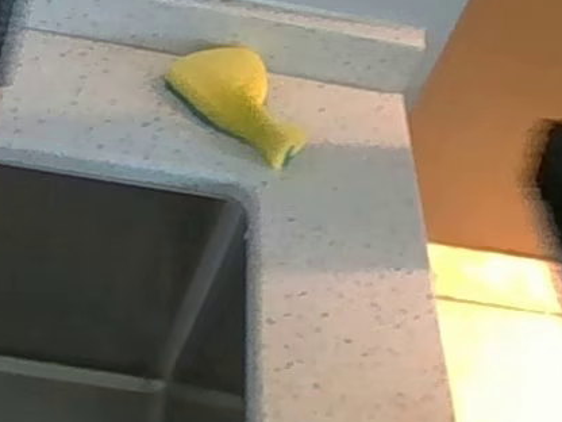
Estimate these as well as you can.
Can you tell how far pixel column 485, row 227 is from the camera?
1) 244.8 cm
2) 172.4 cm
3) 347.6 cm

2

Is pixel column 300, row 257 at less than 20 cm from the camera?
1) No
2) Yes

1

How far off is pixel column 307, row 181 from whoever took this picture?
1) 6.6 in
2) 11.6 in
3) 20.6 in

3

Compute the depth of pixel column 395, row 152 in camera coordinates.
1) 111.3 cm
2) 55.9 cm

2

